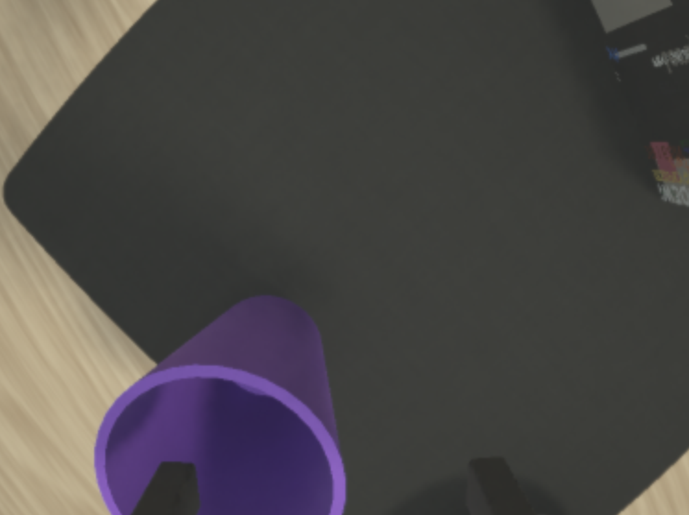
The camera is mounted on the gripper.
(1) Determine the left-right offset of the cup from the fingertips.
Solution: I'd say 0.036 m left.
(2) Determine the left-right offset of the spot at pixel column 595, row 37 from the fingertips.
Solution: I'd say 0.110 m right.
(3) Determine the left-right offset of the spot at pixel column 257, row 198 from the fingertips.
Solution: I'd say 0.030 m left.
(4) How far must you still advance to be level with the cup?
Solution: 0.072 m more.
